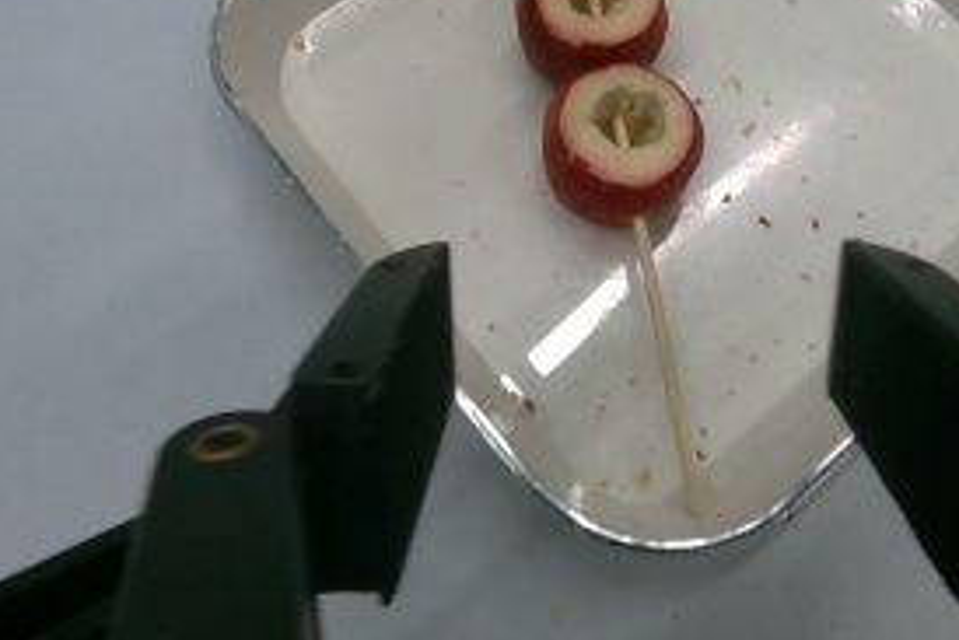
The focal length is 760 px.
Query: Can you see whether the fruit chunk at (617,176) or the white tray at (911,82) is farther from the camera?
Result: The white tray.
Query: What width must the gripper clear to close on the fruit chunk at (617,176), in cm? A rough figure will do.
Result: 3 cm.
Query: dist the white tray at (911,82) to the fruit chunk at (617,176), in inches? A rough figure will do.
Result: 3 in.
